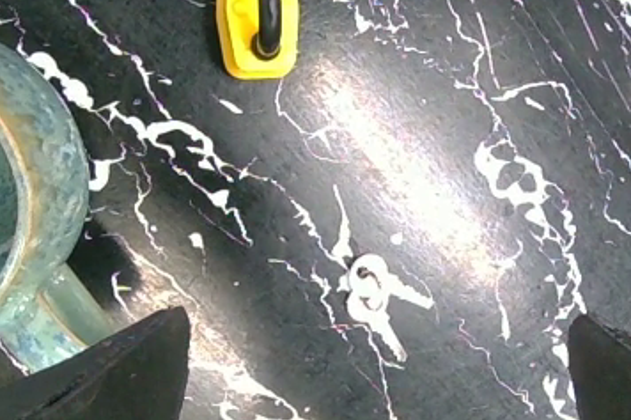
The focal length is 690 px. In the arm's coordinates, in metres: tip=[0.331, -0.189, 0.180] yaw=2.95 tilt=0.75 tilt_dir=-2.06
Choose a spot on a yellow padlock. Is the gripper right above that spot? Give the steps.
Yellow padlock: at (259, 6)
Going straight down, the gripper lands at: (283, 224)
Offset right in the picture ≈ -0.014 m
Offset up in the picture ≈ 0.085 m
Picture right, in the arm's axes = (cos(yaw), sin(yaw)) = (cos(2.95), sin(2.95)) = (-0.982, 0.190)
Picture up, in the arm's axes = (-sin(yaw), cos(yaw)) = (-0.190, -0.982)
Move = offset right × picture right + offset up × picture up = -0.014 × (-0.982, 0.190) + 0.085 × (-0.190, -0.982) = (-0.002, -0.086) m
Target = tip + move = (0.331, -0.189) + (-0.002, -0.086) = (0.329, -0.275) m
Distance to move = √((-0.002)² + (-0.086)²) = 0.086 m
Lined up (within 0.02 m)? 0.086 ≥ 0.02, so no
